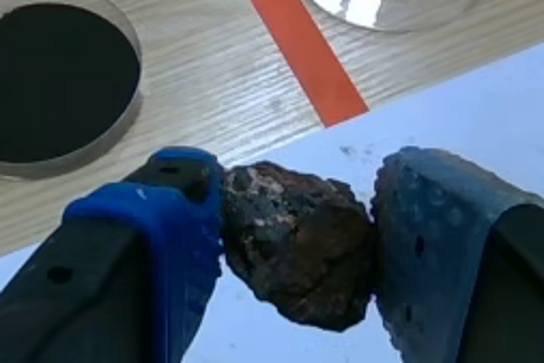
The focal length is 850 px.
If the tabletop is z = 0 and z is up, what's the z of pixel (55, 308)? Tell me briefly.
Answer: It's 19.3cm up.
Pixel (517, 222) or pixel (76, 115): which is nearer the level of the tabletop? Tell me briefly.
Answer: Pixel (76, 115) is lower.
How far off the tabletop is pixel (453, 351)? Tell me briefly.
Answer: Its height is 16.1cm.
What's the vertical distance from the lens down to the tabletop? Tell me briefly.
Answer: It's 28.6cm up.
